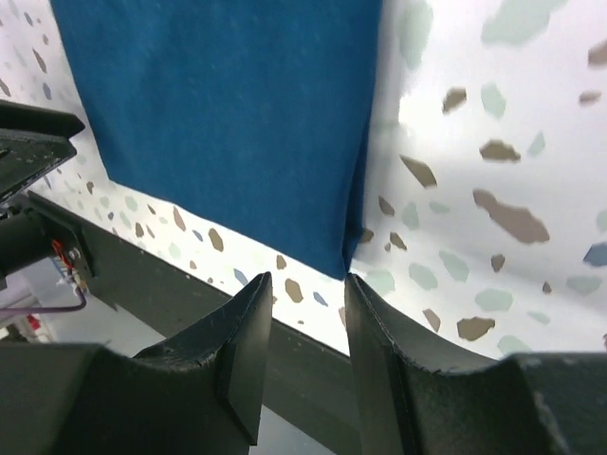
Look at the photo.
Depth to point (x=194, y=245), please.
290 mm
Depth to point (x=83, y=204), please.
386 mm
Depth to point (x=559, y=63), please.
112 mm
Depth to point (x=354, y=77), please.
143 mm
